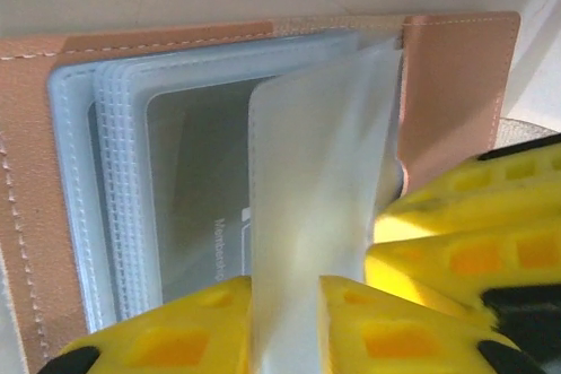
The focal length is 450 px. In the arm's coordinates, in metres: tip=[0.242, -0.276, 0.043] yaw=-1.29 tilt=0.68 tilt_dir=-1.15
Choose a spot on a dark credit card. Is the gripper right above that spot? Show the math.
Dark credit card: at (195, 190)
Going straight down, the gripper lands at: (281, 292)
Gap right in the image ≈ -0.013 m
Gap up in the image ≈ 0.024 m
Image right, in the arm's axes = (cos(yaw), sin(yaw)) = (cos(-1.29), sin(-1.29)) = (0.277, -0.961)
Image up, in the arm's axes = (-sin(yaw), cos(yaw)) = (0.961, 0.277)
Move = gap right × image right + gap up × image up = -0.013 × (0.277, -0.961) + 0.024 × (0.961, 0.277) = (0.019, 0.019) m
Goal = tip + move = (0.242, -0.276) + (0.019, 0.019) = (0.261, -0.257) m
Length of the move = √(0.019² + 0.019²) = 0.027 m
Lined up (within 0.02 m)? 0.027 ≥ 0.02, so no
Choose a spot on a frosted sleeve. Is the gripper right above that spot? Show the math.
Frosted sleeve: at (314, 167)
Going straight down, the gripper lands at: (281, 292)
Gap right in the image ≈ 0.014 m
Gap up in the image ≈ 0.023 m
Image right, in the arm's axes = (cos(yaw), sin(yaw)) = (cos(-1.29), sin(-1.29)) = (0.277, -0.961)
Image up, in the arm's axes = (-sin(yaw), cos(yaw)) = (0.961, 0.277)
Move = gap right × image right + gap up × image up = 0.014 × (0.277, -0.961) + 0.023 × (0.961, 0.277) = (0.026, -0.007) m
Goal = tip + move = (0.242, -0.276) + (0.026, -0.007) = (0.268, -0.283) m
Length of the move = √(0.026² + (-0.007)²) = 0.027 m
Lined up (within 0.02 m)? 0.027 ≥ 0.02, so no
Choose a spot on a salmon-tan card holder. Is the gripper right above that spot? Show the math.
Salmon-tan card holder: at (9, 179)
Going straight down, the gripper lands at: (281, 292)
Gap right in the image ≈ -0.042 m
Gap up in the image ≈ 0.034 m
Image right, in the arm's axes = (cos(yaw), sin(yaw)) = (cos(-1.29), sin(-1.29)) = (0.277, -0.961)
Image up, in the arm's axes = (-sin(yaw), cos(yaw)) = (0.961, 0.277)
Move = gap right × image right + gap up × image up = -0.042 × (0.277, -0.961) + 0.034 × (0.961, 0.277) = (0.021, 0.050) m
Goal = tip + move = (0.242, -0.276) + (0.021, 0.050) = (0.263, -0.226) m
Length of the move = √(0.021² + 0.050²) = 0.054 m
Lined up (within 0.02 m)? 0.054 ≥ 0.02, so no
